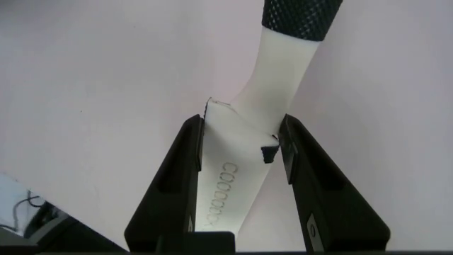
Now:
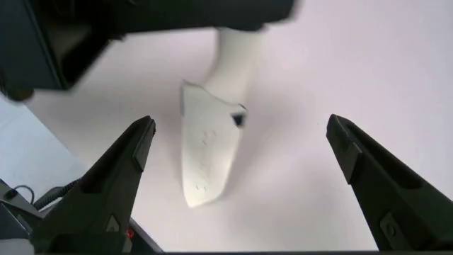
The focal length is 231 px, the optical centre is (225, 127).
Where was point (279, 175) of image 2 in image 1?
hidden
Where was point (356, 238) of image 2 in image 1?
[401, 227]
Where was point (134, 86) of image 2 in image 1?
[79, 82]
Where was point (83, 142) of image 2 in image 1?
[38, 170]
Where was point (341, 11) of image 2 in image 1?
out of view
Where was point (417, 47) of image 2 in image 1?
out of view
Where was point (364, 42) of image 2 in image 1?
out of view
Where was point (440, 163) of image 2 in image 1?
out of view
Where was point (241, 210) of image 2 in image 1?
[254, 218]
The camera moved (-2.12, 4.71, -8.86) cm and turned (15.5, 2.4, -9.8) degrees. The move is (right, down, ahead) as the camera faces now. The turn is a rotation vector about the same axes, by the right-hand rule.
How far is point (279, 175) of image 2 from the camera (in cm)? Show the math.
Same point in image 1: hidden, so can't triangulate
Depth ≈ 29.2 cm
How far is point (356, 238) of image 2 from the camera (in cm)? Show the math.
Same point in image 1: (401, 227)
Lens distortion: small
Corrected for the turn = (401, 227) rotated by (-15.5, -2.4, 9.8) degrees = (390, 343)
Shift in y = 343 − 238 = 105 px
Pixels from centre = 343 − 127 = 216 px
Depth = (focal length × move down − pixels from centre × move ahead) ÷ shift = (231 × 4.71 − 216 × (-8.86)) ÷ 105 = (1088.01 − (-1913.76)) ÷ 105 = 3001.77 ÷ 105 = 28.6 cm
